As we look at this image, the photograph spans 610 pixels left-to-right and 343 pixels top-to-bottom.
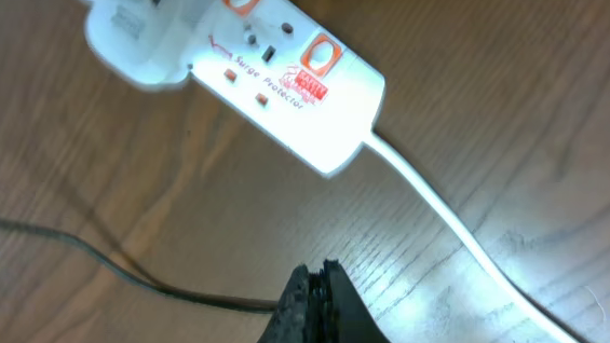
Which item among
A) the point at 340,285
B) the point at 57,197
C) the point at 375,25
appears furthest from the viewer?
the point at 57,197

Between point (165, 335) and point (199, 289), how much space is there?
51 mm

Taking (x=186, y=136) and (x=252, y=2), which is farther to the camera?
(x=186, y=136)

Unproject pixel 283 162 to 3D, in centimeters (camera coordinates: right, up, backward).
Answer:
(-1.4, 0.6, -23.4)

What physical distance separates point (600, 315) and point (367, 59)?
0.751ft

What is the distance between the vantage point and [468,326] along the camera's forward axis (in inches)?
9.55

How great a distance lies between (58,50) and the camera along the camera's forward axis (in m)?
0.23

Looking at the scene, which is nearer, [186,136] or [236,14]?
[236,14]

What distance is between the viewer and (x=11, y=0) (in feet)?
0.76

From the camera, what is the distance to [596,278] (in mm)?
225

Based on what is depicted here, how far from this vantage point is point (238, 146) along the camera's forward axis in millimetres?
236

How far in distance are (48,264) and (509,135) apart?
342 millimetres

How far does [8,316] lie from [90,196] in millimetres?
131

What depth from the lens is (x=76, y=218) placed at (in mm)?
259

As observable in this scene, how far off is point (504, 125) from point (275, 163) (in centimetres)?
14.6

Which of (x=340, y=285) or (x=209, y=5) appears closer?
(x=340, y=285)

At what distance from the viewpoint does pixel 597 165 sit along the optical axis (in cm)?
21.1

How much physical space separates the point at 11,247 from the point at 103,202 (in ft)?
0.29

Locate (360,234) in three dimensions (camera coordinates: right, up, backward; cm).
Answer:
(3.7, -4.3, -23.8)

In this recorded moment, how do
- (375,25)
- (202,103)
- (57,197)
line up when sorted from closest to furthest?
1. (375,25)
2. (202,103)
3. (57,197)

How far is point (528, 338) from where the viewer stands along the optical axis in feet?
0.79

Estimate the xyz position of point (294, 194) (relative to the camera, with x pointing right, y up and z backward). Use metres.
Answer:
(-0.007, -0.015, -0.236)

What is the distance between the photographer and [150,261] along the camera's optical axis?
10.27 inches
